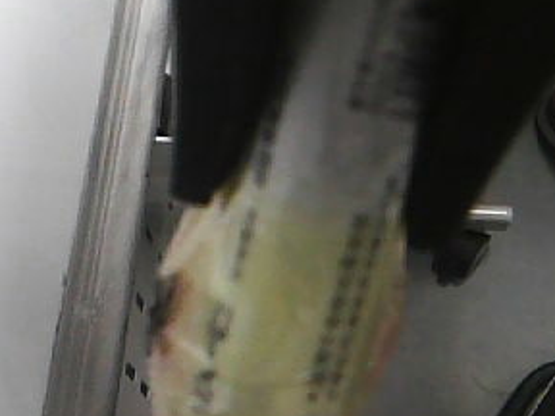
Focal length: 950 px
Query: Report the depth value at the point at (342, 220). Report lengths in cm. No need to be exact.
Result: ~9 centimetres
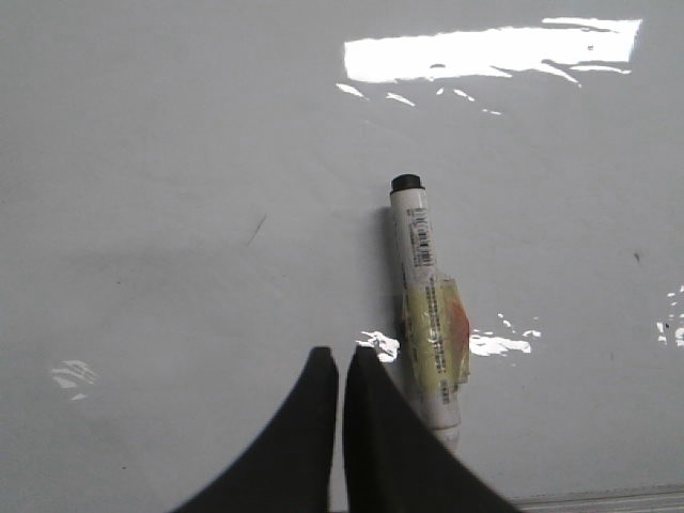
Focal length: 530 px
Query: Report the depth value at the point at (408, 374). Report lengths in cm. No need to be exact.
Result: ~24 centimetres
